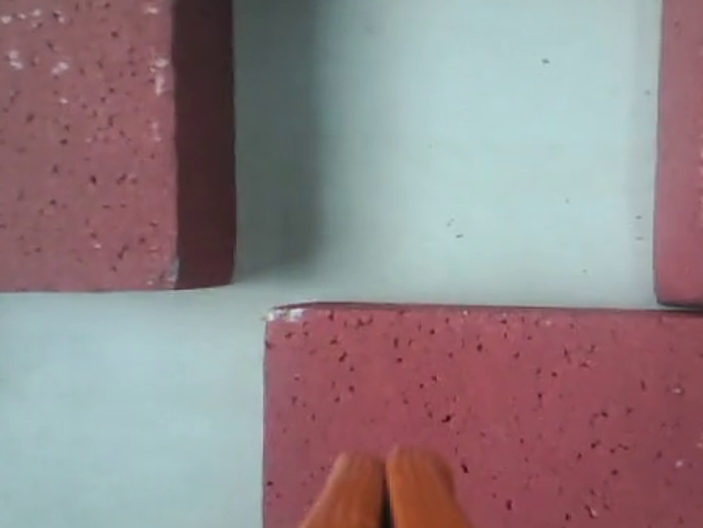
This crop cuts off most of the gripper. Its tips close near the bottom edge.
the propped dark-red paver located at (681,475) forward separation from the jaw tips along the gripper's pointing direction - 7 centimetres
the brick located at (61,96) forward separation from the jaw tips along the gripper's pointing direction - 12 centimetres
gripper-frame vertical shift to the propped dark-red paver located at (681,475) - Down 4 centimetres
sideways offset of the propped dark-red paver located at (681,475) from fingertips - Right 8 centimetres
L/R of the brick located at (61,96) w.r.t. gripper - Left
